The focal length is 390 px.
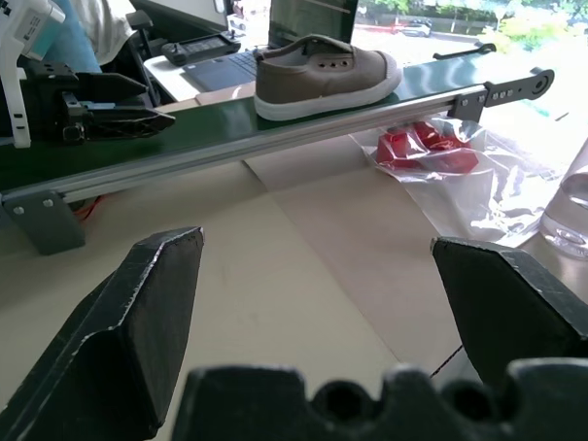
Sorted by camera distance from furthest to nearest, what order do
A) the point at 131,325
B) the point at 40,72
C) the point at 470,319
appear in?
the point at 40,72
the point at 470,319
the point at 131,325

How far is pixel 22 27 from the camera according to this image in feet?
0.872

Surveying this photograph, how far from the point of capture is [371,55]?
38.7 centimetres

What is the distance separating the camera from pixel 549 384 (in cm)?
5.0

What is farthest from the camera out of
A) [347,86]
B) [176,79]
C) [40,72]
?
[176,79]

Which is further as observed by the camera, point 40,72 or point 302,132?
point 302,132

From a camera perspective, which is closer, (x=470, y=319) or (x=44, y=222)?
(x=470, y=319)

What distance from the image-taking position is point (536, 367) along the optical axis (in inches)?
2.05

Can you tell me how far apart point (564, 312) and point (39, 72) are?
0.360 metres

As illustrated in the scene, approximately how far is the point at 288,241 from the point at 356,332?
0.364ft

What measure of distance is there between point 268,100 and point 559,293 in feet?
1.129

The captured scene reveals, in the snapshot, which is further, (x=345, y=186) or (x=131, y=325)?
(x=345, y=186)

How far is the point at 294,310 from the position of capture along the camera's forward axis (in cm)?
29.5

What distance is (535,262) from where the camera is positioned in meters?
0.072

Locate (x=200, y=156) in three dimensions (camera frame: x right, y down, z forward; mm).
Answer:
(-85, -58, 349)

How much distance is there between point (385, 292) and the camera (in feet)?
1.001

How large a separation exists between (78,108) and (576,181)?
0.401 metres

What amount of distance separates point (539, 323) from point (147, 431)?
0.228 feet

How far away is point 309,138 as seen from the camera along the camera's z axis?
15.30 inches

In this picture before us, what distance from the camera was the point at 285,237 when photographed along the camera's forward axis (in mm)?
358

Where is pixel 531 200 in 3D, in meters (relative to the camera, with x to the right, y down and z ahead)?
(0.235, -0.020, 0.377)

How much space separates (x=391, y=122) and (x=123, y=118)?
26.5 centimetres

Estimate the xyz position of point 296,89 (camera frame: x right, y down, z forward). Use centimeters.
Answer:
(0.3, -12.5, 36.6)
